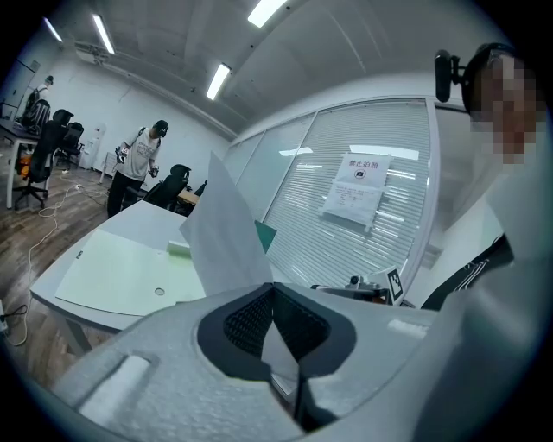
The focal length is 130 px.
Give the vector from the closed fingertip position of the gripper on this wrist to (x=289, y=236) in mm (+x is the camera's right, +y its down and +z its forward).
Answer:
(110, 66, 888)

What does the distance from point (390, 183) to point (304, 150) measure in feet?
2.83

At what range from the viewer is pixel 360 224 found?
0.67m

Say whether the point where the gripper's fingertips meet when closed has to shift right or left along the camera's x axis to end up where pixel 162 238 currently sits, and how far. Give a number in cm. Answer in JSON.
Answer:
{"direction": "left", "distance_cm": 52.9}

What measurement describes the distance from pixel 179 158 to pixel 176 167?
2997 mm

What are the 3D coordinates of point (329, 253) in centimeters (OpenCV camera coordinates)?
(33.6, 19.2, 74.2)

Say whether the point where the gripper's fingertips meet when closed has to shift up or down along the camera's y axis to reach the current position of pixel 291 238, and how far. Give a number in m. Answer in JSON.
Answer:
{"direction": "down", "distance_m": 0.077}

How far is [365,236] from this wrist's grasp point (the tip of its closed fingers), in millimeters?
720

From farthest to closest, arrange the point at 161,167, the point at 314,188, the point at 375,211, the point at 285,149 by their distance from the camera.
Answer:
the point at 161,167 > the point at 285,149 > the point at 314,188 > the point at 375,211

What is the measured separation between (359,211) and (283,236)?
571 millimetres

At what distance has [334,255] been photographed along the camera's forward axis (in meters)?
0.71

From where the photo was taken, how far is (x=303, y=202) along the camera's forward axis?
39.70 inches

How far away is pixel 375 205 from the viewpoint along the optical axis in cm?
63.2

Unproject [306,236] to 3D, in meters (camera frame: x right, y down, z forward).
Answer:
(0.227, 0.102, 0.896)

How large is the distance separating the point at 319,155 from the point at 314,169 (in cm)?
15.0

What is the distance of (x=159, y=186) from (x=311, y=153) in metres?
1.71

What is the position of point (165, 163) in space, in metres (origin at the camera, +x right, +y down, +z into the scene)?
(-3.203, -1.721, 3.049)

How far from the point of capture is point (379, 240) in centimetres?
57.3

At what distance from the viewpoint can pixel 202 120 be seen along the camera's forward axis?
3303mm

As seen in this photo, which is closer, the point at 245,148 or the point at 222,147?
the point at 245,148

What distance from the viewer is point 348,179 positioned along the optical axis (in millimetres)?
795

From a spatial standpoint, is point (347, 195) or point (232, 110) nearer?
point (347, 195)

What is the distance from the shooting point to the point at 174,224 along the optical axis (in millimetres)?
714

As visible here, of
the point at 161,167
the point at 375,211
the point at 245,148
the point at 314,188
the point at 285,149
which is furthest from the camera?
the point at 161,167

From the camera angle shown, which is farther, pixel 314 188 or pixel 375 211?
pixel 314 188

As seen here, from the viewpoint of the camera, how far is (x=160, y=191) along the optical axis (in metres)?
1.21

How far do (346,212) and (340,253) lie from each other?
0.25 m
